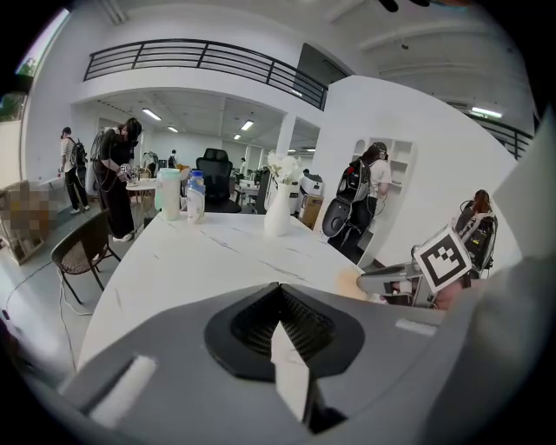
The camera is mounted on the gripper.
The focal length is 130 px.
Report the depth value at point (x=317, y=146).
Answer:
301.7 centimeters
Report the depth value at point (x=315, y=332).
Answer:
6.3 centimeters
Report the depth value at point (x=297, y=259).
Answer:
40.2 centimeters
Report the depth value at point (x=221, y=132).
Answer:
428.6 centimeters
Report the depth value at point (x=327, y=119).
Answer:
269.0 centimeters
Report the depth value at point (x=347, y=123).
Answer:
216.8 centimeters
